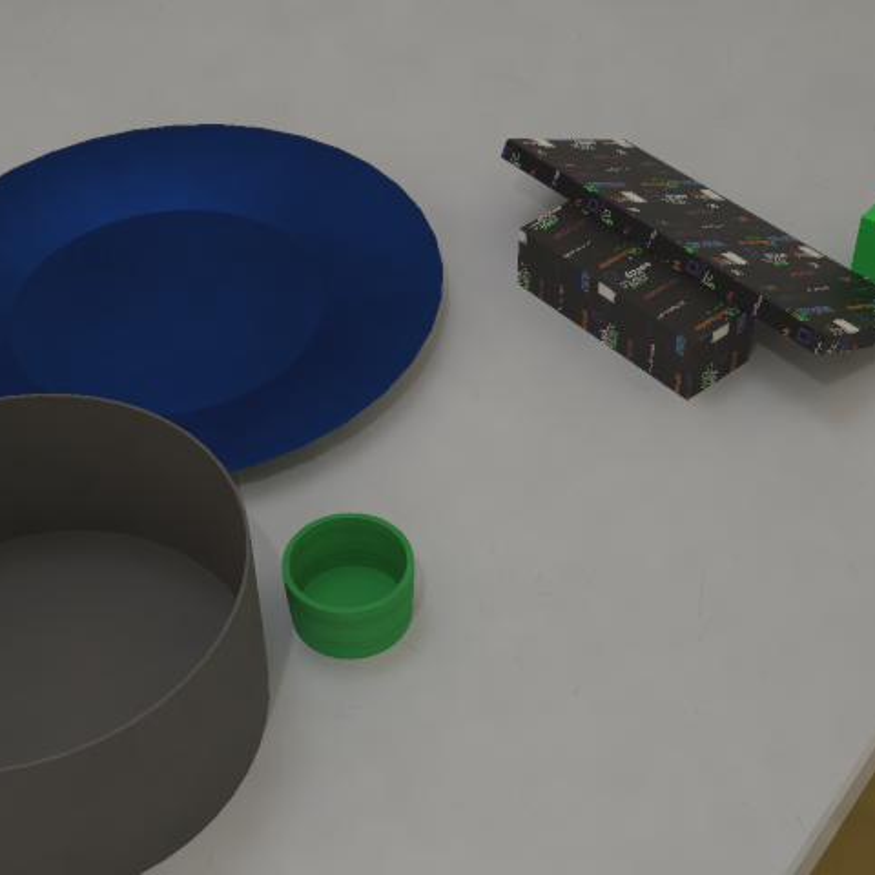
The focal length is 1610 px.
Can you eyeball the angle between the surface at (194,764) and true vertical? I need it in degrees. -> 0 deg.
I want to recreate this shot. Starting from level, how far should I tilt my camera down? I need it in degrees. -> 45 deg.
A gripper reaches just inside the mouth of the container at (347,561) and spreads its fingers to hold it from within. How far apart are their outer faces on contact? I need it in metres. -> 0.040 m.
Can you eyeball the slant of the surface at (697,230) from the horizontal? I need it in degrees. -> 25 deg.
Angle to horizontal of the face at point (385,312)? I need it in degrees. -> 12 deg.
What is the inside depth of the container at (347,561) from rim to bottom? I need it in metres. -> 0.024 m.
